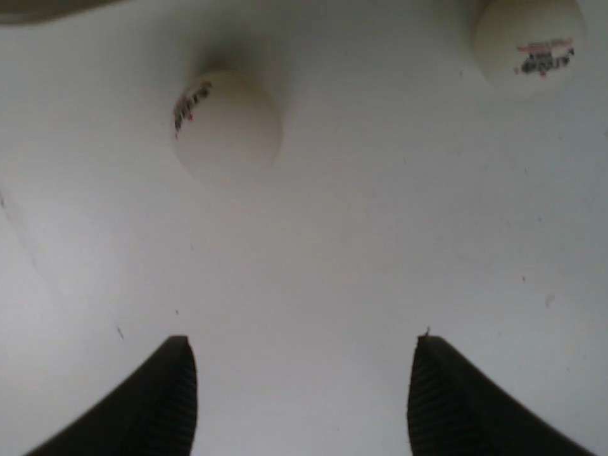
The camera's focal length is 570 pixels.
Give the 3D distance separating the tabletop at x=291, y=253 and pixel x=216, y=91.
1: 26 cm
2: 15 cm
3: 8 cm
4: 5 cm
3
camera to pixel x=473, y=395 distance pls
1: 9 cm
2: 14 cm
1
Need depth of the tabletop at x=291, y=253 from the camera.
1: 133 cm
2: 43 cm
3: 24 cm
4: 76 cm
3
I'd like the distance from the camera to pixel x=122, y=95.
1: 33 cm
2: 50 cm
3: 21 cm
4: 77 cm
3
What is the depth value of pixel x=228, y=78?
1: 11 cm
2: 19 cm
2
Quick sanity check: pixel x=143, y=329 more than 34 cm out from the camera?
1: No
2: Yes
1
